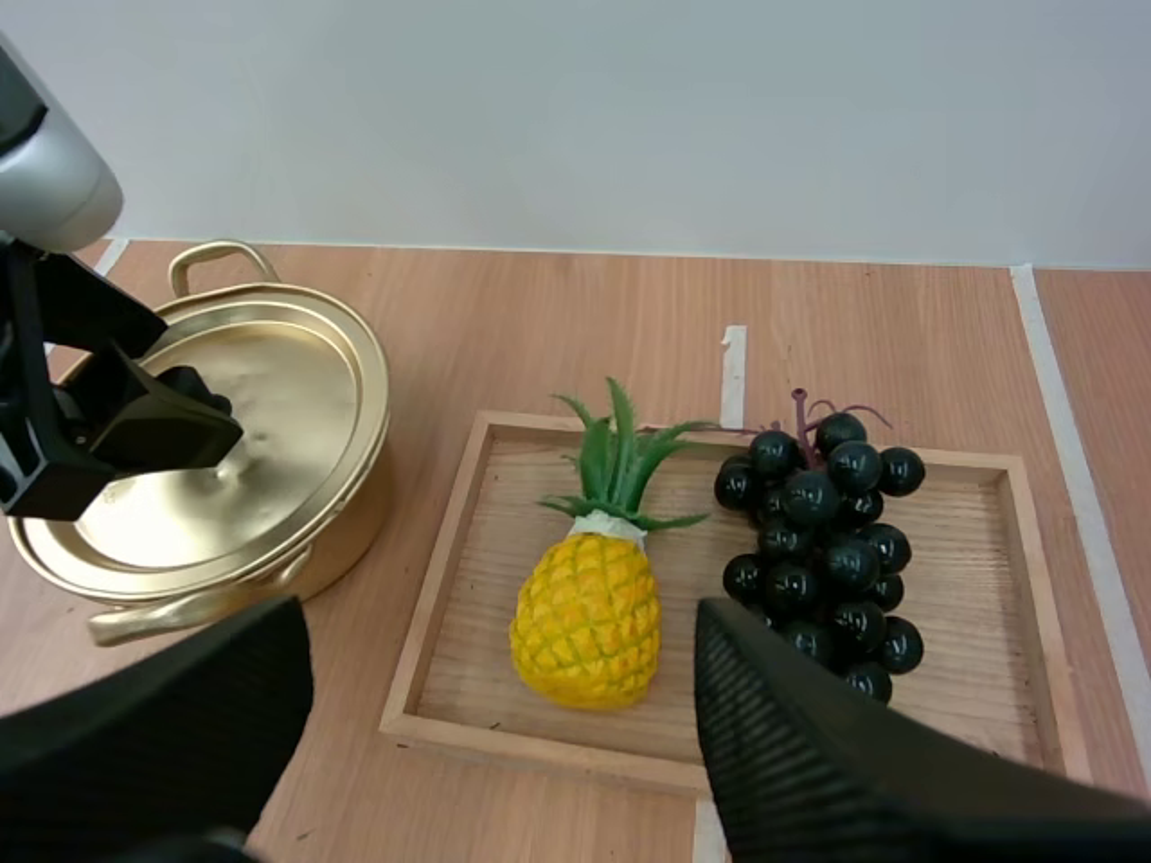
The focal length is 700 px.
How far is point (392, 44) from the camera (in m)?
0.353
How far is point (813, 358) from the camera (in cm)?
38.5
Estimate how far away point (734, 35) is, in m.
0.322
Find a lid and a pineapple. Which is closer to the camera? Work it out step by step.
Lid: pixel (297, 364), depth ≈ 32.7 cm
Pineapple: pixel (585, 628), depth ≈ 24.7 cm
Depths: 24.7 < 32.7
Answer: pineapple
